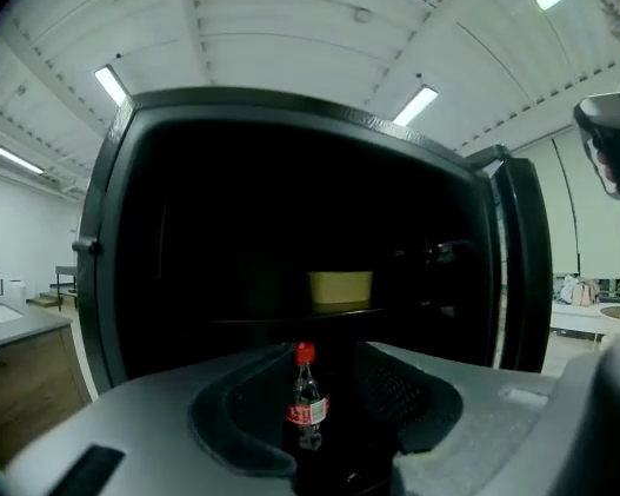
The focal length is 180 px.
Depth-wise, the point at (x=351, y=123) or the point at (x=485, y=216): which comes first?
the point at (x=351, y=123)

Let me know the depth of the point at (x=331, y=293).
around 26.2 cm

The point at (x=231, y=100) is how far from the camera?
around 10.1 cm

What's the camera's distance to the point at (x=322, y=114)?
around 11.5 cm

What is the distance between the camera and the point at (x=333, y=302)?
around 26.3 cm

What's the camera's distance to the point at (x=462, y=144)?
around 217.4 cm

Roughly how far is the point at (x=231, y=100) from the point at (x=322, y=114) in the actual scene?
around 6.7 cm

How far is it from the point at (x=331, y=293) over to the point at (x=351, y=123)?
around 22.0 cm

